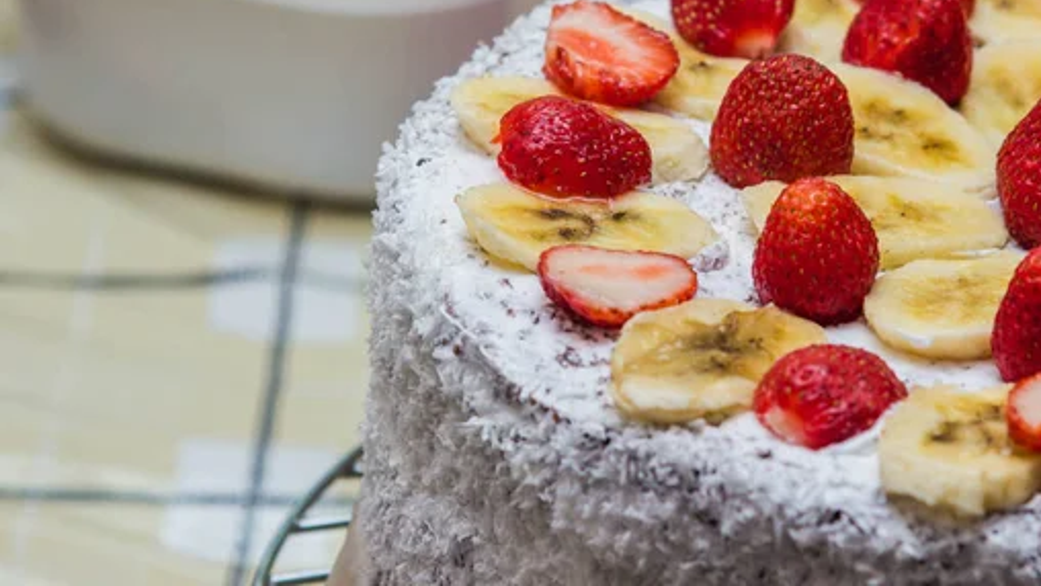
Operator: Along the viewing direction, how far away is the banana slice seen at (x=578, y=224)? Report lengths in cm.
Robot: 56.2
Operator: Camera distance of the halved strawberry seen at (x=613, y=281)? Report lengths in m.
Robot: 0.543
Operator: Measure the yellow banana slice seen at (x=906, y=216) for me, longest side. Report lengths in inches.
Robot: 2.0
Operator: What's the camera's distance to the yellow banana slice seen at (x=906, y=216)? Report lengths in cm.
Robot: 57.1
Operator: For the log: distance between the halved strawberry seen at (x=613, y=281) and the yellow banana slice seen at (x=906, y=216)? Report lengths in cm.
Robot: 6.3
